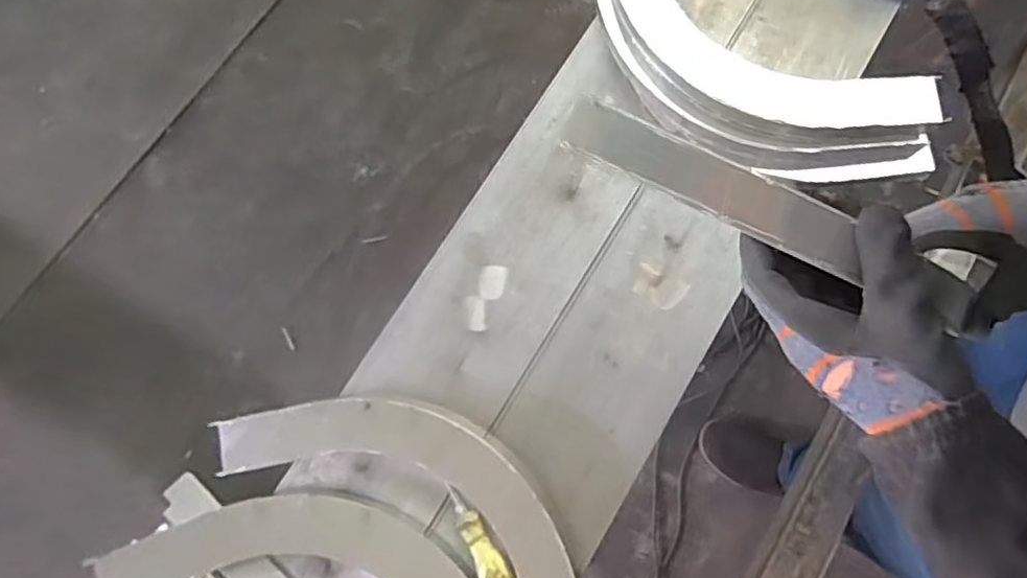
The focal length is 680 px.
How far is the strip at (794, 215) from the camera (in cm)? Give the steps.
Opposite edges: (568, 116), (971, 309)
Real span ≈ 23.2 cm
Span in pixels = √((971 − 568)² + (309 − 116)²) = 447 px
Distance from the camera = focal length × real span / span in pixels = 680 × 23.2 / 447 = 35.3 cm
